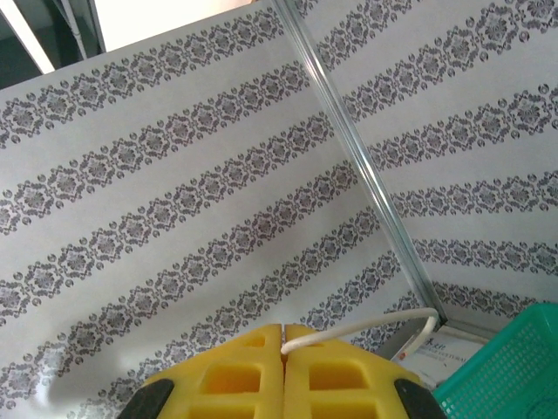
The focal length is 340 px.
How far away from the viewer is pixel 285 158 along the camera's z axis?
80.6cm

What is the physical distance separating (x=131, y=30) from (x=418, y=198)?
291.6cm

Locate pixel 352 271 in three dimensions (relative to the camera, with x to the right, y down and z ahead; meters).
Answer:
(0.186, 0.146, 0.869)

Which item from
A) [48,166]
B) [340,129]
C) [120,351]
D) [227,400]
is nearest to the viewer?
[227,400]

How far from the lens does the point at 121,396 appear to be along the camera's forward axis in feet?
2.17

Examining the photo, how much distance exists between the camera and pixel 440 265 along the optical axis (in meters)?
0.85

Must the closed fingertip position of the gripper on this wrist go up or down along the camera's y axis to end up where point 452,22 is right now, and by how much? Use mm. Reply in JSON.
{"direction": "up", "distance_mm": 338}

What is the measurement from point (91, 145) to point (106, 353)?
39.9 centimetres

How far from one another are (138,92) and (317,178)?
0.44 m

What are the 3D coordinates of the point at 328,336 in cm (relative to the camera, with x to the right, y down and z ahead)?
(1.2, 2.9, 8.1)

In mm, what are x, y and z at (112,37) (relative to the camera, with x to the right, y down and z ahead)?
(-1366, -1437, 2787)

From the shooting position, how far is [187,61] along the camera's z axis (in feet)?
2.36

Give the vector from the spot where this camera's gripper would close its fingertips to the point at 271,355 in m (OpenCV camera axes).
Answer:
(-0.002, -0.005, -0.020)

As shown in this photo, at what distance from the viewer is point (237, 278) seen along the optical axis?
2.481 ft

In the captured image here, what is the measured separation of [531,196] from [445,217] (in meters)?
0.20

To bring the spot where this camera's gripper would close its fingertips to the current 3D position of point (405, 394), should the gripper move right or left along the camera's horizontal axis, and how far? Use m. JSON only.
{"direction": "right", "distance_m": 0.021}

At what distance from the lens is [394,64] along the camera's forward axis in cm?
66.4

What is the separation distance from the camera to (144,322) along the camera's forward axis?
0.68 m

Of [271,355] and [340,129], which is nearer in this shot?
[271,355]

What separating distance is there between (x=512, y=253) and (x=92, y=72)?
0.89m

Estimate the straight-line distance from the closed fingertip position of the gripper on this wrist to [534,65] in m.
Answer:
0.58

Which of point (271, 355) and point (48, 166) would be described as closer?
point (271, 355)

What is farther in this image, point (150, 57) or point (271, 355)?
point (150, 57)

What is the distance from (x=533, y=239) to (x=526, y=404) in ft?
0.96

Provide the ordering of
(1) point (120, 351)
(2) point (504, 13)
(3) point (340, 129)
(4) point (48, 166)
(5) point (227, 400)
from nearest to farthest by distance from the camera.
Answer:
(5) point (227, 400), (2) point (504, 13), (4) point (48, 166), (1) point (120, 351), (3) point (340, 129)

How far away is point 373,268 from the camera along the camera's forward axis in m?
0.89

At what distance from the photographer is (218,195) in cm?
74.3
